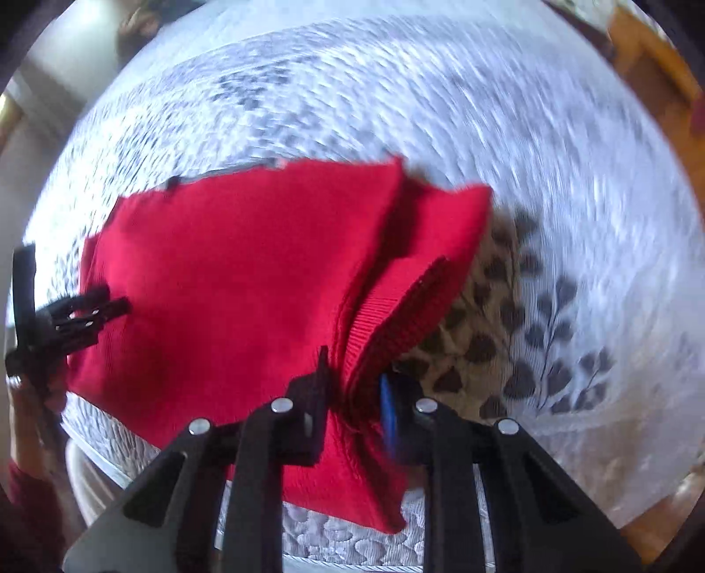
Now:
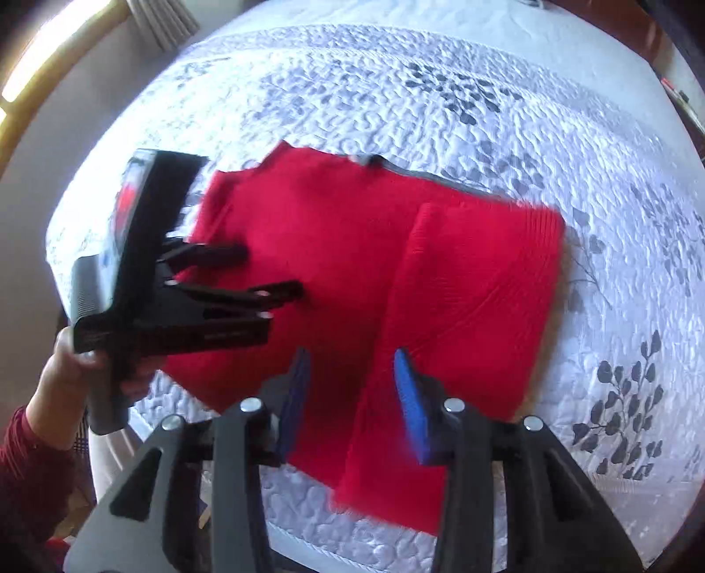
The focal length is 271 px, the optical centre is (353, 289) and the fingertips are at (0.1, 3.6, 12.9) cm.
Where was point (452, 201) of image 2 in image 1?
[226, 186]
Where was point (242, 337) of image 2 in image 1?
[86, 342]
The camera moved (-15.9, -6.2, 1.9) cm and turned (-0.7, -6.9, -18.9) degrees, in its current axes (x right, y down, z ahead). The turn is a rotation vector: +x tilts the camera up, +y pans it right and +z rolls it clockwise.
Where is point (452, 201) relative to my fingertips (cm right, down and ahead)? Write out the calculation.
Match in image 1: (226, 186)
Lens distortion: too large to triangulate
Depth by eye ≈ 23.3 cm
Right of the camera ≈ 9.3 cm
Down from the camera ≈ -8.3 cm
From the fingertips = (right, down, depth) − fingertips = (9.3, -8.3, 23.3) − (0.1, 3.6, 12.9) = (9.2, -11.9, 10.4) cm
Between the fingers? no
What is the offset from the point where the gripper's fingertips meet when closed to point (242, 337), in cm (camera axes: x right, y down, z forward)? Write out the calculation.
Match in image 1: (86, 342)
Lens distortion: too large to triangulate
Depth by eye ≈ 14.6 cm
Right of the camera ≈ -6.4 cm
Down from the camera ≈ 2.8 cm
From the fingertips = (right, down, depth) − fingertips = (-6.4, 2.8, 14.6) − (0.1, 3.6, 12.9) = (-6.5, -0.8, 1.7) cm
Between the fingers? no
